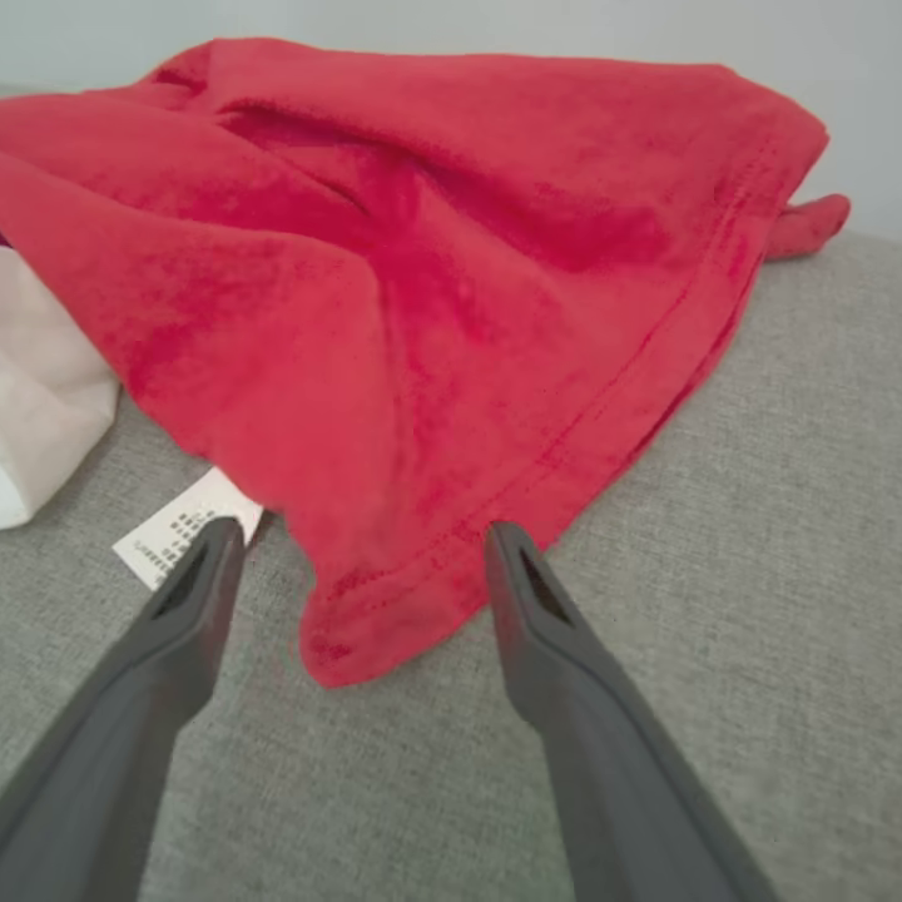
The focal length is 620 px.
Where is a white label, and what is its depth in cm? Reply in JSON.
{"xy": [153, 546], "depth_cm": 15.3}
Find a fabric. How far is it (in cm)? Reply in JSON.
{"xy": [399, 261], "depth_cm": 17.8}
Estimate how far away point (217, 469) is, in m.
0.159
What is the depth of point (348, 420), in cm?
14.6
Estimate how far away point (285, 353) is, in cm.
15.7
